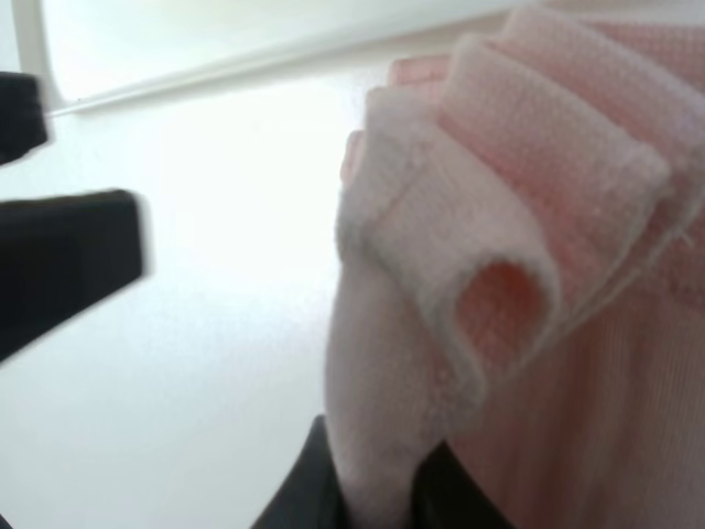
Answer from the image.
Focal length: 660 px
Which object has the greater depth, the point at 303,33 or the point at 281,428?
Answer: point at 281,428
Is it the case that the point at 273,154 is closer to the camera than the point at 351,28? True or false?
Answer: False.
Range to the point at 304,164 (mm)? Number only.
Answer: 218
